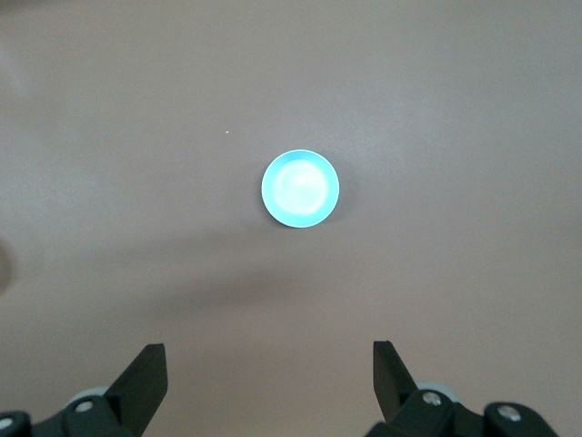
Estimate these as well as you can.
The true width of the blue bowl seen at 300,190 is 12.3 centimetres.
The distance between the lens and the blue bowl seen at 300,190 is 58.3 centimetres.
